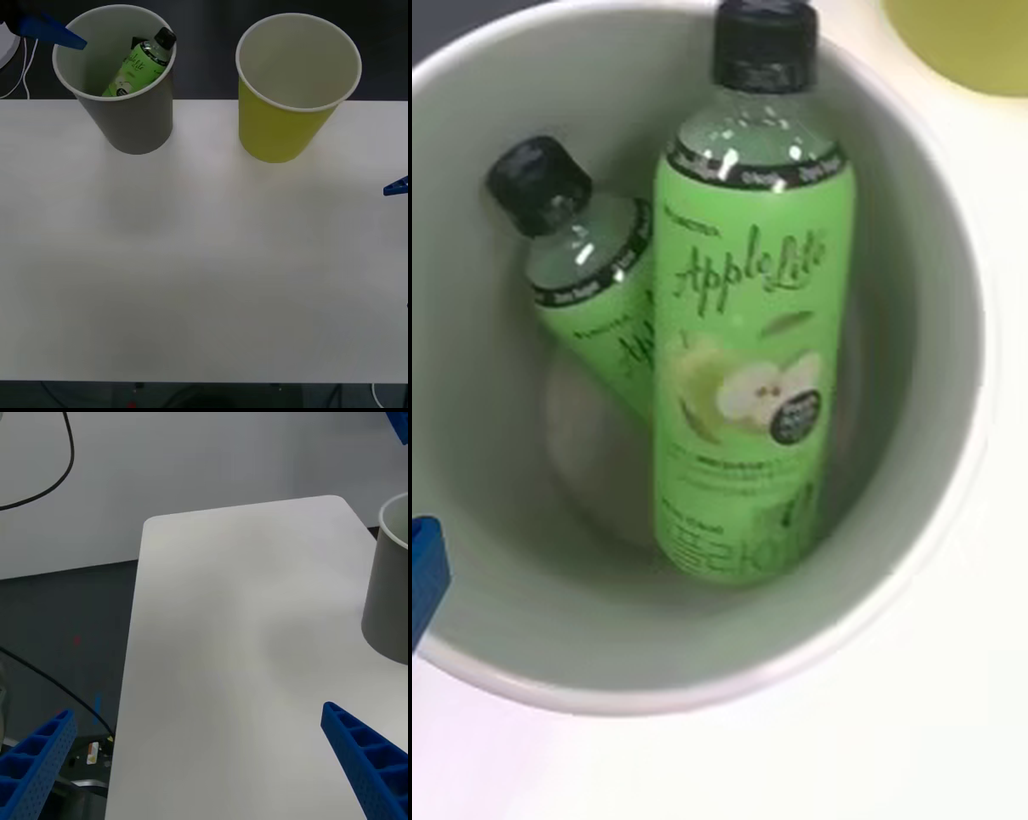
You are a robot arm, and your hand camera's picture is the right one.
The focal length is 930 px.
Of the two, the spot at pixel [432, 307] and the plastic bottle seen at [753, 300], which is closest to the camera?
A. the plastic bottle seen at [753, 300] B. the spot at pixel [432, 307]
A.
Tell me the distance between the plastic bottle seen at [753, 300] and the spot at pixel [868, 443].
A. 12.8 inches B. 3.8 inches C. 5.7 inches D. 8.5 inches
C.
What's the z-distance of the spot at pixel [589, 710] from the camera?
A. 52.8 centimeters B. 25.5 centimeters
B.
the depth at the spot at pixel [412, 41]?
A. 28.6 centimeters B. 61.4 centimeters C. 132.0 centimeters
C.
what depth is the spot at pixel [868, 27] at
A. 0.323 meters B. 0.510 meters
B.
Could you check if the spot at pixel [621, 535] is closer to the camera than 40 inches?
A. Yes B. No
A.
